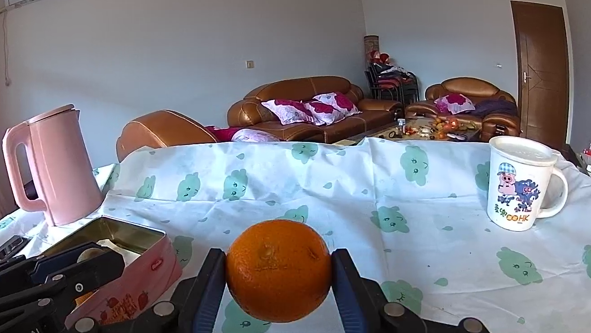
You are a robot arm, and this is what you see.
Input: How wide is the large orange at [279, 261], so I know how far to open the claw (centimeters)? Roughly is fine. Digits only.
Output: 4
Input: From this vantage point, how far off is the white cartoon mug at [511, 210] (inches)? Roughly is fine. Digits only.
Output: 9
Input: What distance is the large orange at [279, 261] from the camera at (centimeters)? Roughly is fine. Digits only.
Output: 10
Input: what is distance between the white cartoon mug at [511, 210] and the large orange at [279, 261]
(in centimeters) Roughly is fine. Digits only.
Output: 31
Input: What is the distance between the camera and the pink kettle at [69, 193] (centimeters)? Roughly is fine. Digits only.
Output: 42
